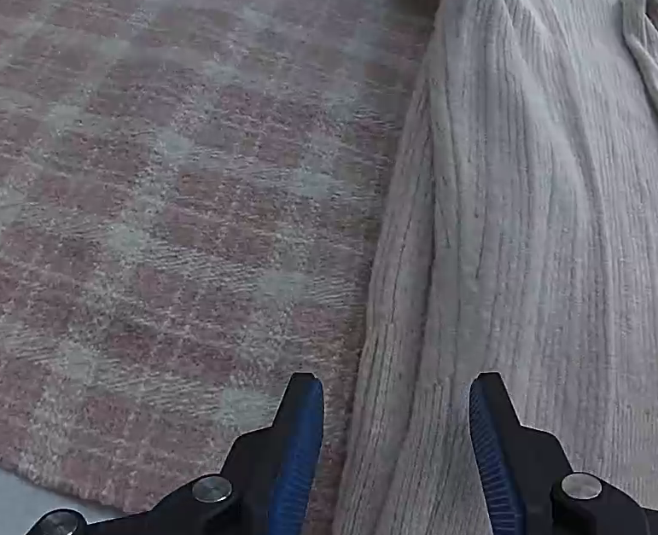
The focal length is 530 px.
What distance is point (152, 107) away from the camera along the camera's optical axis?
17.8 centimetres

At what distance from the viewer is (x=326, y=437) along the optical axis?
0.142 metres

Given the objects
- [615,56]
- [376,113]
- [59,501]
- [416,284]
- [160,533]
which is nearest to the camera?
[160,533]

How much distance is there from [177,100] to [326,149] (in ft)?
0.194

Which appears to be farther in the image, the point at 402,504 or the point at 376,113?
the point at 376,113

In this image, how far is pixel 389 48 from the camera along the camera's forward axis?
0.728 ft

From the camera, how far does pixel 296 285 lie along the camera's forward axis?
0.526ft

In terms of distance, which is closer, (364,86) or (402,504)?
(402,504)

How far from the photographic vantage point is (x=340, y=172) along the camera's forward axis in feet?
0.602

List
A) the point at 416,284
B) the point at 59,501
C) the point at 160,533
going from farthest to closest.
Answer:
the point at 416,284 > the point at 59,501 > the point at 160,533

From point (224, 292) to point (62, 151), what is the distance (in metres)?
0.078

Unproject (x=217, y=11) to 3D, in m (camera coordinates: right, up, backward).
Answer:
(-0.052, 0.111, -0.208)

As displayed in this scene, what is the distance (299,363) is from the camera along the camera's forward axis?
0.149 m

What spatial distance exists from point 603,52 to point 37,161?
0.309 m

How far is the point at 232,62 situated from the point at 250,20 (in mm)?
30

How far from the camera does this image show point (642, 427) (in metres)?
0.159

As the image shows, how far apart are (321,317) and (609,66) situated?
0.796 feet

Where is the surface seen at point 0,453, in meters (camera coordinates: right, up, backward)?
(-0.092, -0.051, -0.118)

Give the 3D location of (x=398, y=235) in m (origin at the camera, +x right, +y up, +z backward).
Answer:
(0.023, 0.011, -0.173)

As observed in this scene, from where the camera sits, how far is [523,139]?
0.188 metres

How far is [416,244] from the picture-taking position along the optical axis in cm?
16.9

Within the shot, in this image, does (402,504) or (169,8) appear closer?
(402,504)

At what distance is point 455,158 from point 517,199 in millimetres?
26
